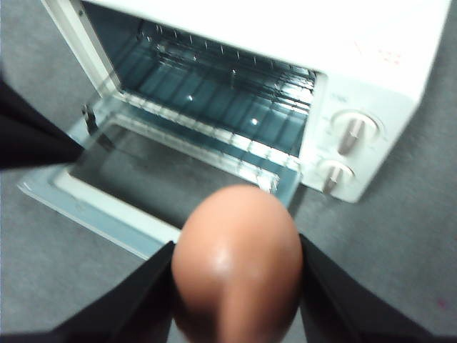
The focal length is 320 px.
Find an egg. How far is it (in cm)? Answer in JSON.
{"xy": [237, 261], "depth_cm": 8.8}
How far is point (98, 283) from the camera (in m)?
0.367
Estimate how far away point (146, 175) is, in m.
0.432
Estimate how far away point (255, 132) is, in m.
0.442
